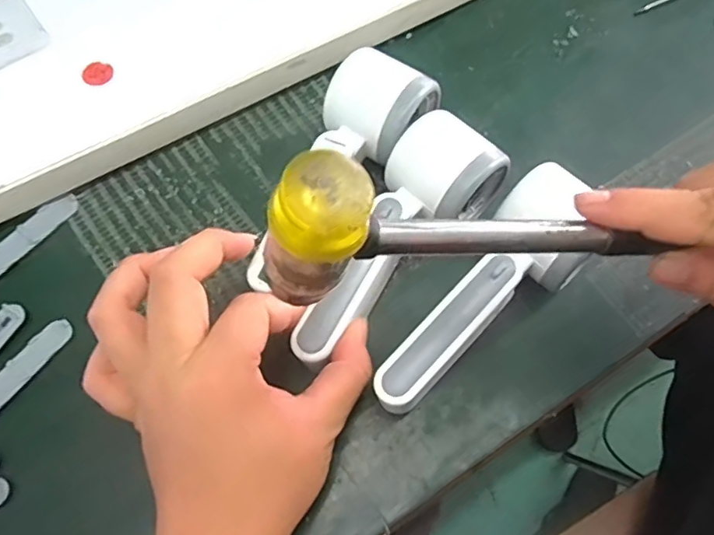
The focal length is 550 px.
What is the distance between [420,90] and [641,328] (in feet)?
0.641

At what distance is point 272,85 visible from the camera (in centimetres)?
37.7

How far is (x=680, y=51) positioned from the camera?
0.400m

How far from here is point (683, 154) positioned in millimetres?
365

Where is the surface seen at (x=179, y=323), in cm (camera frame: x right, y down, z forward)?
(-7.8, 2.6, 25.0)

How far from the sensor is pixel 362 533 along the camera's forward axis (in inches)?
11.07

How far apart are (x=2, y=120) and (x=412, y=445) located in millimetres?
310

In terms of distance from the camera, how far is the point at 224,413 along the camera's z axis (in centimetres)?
23.1

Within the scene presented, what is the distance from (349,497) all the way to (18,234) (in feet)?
0.834

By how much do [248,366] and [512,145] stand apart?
0.778ft

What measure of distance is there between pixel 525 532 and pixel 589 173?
80.0 centimetres

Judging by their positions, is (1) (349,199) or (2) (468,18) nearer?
(1) (349,199)

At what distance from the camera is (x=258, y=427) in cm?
23.8

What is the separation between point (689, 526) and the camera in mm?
449

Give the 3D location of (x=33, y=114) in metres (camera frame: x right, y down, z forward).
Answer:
(-0.195, -0.092, 0.356)

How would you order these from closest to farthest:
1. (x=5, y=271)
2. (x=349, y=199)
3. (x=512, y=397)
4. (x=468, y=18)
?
(x=349, y=199)
(x=512, y=397)
(x=5, y=271)
(x=468, y=18)

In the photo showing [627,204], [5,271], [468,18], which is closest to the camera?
[627,204]

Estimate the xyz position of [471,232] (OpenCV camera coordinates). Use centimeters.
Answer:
(4.2, -1.2, 19.6)

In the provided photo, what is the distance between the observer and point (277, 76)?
37.5 centimetres

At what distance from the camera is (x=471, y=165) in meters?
0.312

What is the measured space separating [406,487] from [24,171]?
28.4 centimetres

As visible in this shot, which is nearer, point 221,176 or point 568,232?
point 568,232

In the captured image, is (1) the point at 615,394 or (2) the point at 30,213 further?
(1) the point at 615,394
